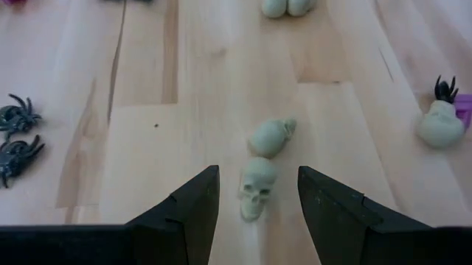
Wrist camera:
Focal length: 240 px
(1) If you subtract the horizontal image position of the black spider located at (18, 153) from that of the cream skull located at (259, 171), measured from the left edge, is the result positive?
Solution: Yes
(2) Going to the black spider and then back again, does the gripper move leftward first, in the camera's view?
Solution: Yes
